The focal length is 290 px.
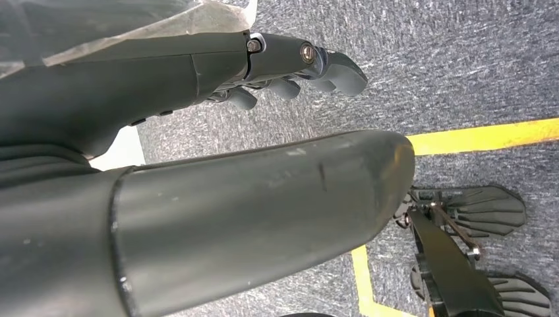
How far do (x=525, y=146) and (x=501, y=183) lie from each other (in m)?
0.072

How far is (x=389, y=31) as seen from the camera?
1.822 ft

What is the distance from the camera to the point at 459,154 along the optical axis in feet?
1.721

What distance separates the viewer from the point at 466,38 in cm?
47.8

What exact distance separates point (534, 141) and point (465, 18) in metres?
0.231

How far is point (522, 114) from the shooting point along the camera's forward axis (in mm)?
454

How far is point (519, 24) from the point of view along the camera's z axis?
0.432 m

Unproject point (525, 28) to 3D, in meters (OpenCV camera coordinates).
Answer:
(0.373, -0.195, 0.429)

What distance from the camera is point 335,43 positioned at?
637mm

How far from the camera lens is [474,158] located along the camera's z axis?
510 millimetres

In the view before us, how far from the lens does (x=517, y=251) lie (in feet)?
1.647

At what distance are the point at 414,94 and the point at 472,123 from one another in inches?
4.51

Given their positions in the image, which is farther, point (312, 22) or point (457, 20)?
point (312, 22)

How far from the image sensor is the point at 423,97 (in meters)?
0.543

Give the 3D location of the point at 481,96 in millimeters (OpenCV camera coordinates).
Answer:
(346, -102, 484)

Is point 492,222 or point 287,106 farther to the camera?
point 287,106

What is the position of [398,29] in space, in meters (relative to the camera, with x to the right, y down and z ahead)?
(0.228, -0.244, 0.544)

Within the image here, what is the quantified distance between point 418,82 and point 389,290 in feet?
1.629

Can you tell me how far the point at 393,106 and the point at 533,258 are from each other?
0.361m

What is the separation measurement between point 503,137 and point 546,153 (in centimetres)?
6.0

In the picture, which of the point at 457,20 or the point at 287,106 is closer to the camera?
the point at 457,20
